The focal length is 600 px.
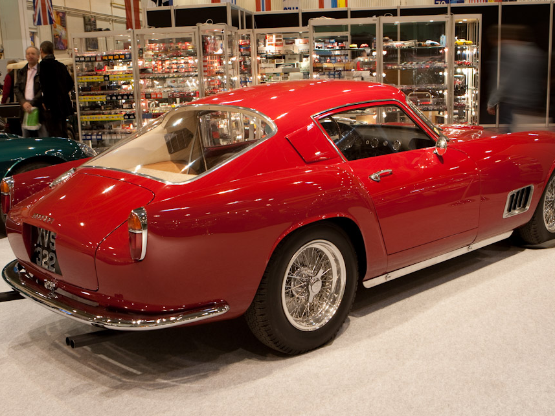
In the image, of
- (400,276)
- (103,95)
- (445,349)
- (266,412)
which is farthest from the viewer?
(103,95)

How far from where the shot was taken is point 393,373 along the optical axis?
9.60 ft

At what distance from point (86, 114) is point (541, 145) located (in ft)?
28.4

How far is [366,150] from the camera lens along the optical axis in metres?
3.57

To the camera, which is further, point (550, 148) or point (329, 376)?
point (550, 148)

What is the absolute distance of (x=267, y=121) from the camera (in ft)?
10.4

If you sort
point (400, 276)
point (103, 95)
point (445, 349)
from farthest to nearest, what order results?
point (103, 95) > point (400, 276) > point (445, 349)

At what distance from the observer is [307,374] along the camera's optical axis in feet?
9.72

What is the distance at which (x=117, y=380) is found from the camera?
9.81 ft

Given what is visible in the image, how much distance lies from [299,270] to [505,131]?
2.56 metres

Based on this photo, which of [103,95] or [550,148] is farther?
[103,95]

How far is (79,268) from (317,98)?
1.60m

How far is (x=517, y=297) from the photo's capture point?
380cm

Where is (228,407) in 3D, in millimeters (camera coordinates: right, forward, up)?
(-222, 2696, -900)

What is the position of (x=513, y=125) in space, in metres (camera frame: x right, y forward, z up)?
(2.60, 6.49, 0.91)

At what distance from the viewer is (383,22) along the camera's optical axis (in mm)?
9912

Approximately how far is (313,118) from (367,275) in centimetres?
96

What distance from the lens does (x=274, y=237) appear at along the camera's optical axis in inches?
112

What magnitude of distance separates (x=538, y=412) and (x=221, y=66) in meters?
8.93

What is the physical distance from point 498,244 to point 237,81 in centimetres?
734

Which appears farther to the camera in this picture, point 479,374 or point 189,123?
point 189,123

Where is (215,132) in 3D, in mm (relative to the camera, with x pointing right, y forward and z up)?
(-393, 3783, 476)

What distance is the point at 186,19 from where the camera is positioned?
1280 centimetres
